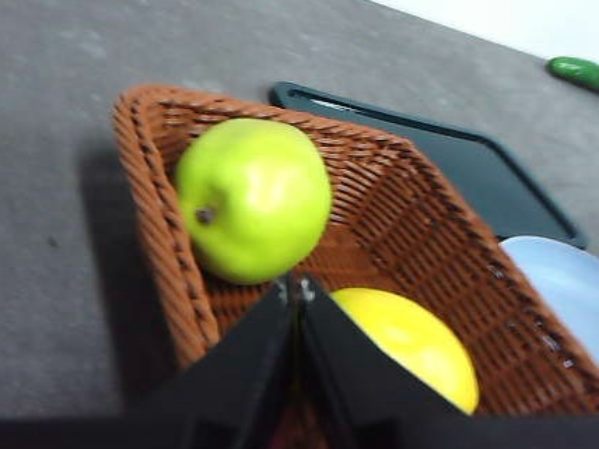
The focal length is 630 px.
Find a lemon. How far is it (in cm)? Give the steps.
Position in the image: (412, 344)
Edge pixels: (350, 288), (478, 386)
Size in pixels = sqrt((478 - 350)**2 + (386 - 288)**2) = 161 px
Real size ~ 6.2 cm
Distance from the camera = focal length * real size / size in pixels = 630 * 6.2 / 161 = 24.3 cm
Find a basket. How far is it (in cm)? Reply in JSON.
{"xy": [153, 196], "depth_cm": 23.7}
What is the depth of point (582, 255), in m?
0.473
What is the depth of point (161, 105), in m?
0.306
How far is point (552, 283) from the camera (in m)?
0.461
